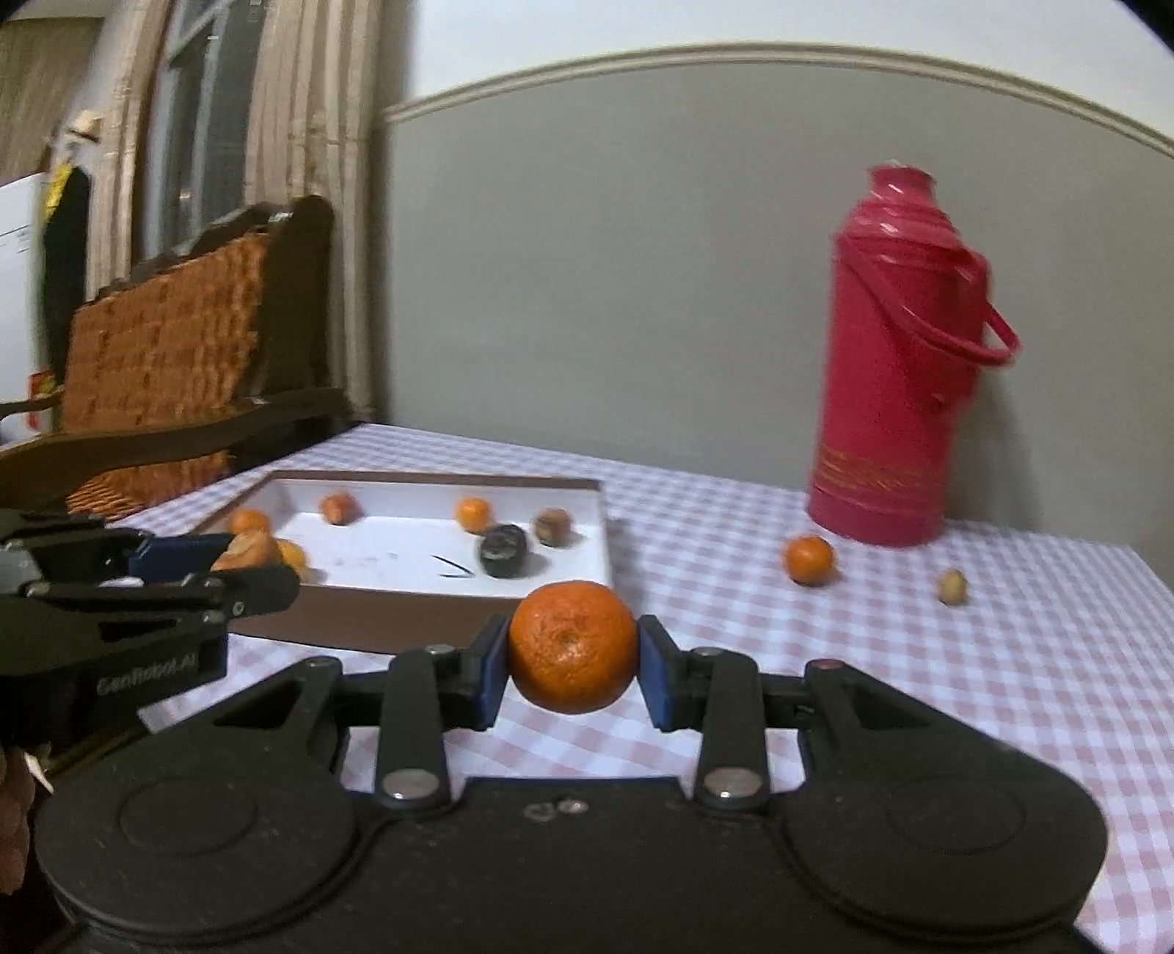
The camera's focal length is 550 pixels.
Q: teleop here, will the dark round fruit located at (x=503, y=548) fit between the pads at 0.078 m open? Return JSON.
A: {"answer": true}
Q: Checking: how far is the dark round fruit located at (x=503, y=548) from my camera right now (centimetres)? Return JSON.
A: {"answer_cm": 40}
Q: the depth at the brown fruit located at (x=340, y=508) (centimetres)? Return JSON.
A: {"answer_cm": 47}
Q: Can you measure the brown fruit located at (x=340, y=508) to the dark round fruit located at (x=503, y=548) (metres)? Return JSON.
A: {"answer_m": 0.18}
